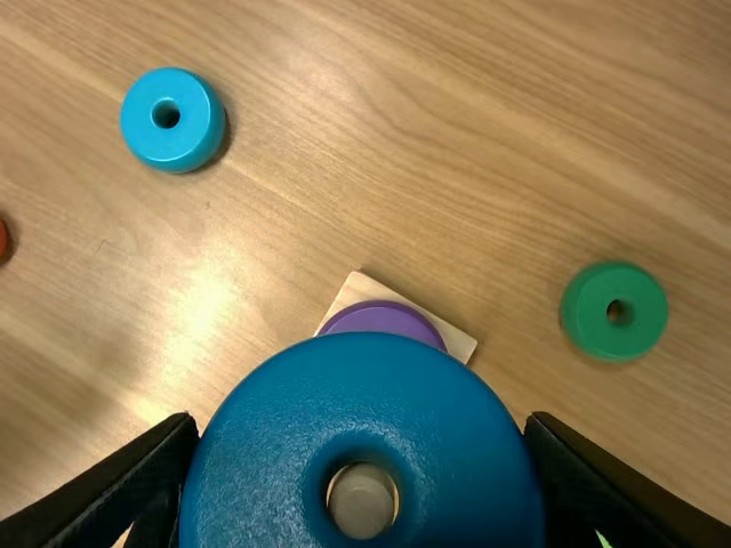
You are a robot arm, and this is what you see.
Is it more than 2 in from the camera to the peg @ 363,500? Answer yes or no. Yes
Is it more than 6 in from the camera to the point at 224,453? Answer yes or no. No
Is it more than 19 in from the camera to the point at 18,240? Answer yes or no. No
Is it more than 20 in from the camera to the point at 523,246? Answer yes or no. No
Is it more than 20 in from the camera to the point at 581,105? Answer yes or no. No
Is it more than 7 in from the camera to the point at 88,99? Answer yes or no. Yes
